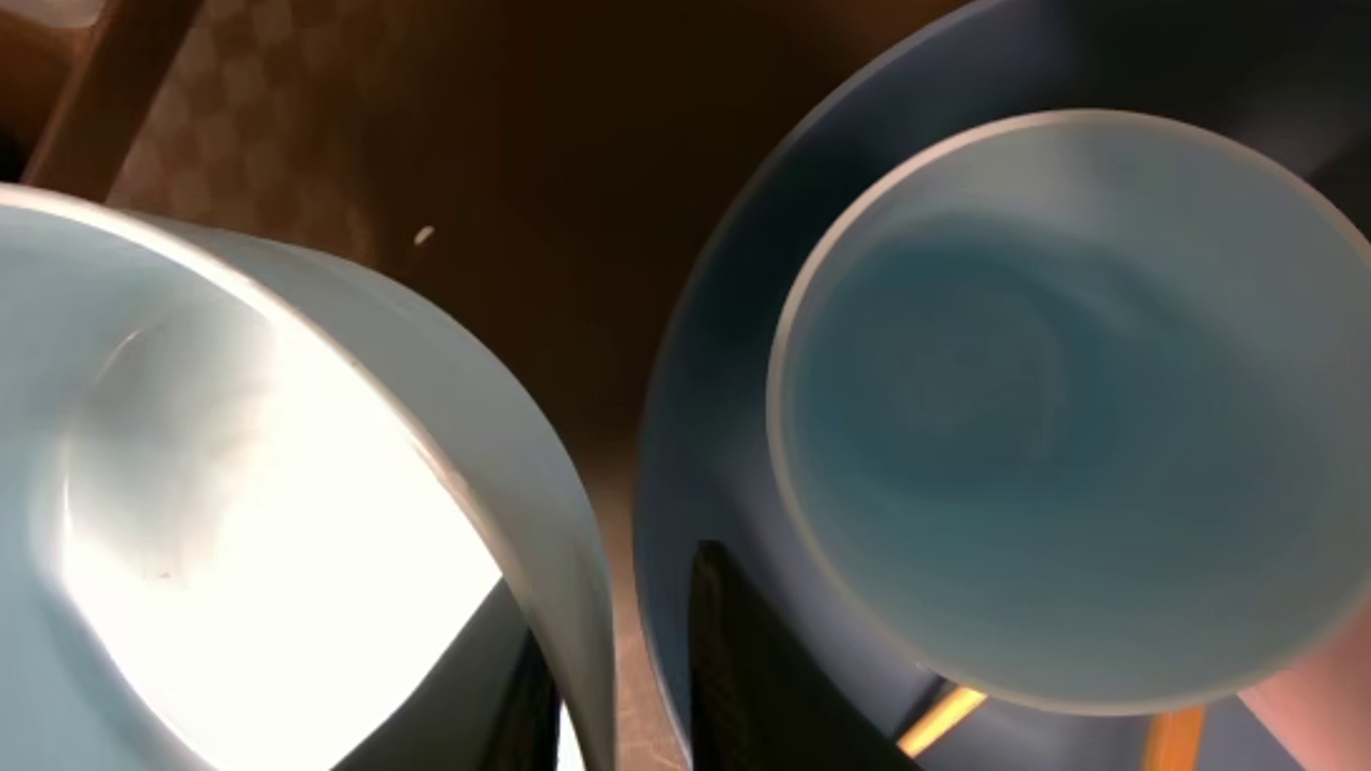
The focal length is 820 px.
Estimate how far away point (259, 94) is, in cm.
22.2
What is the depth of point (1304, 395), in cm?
11.0
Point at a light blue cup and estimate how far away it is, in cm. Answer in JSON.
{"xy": [1156, 347], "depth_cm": 14.2}
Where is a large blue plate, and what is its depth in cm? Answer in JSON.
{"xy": [1234, 33], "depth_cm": 14.5}
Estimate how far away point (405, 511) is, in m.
0.126
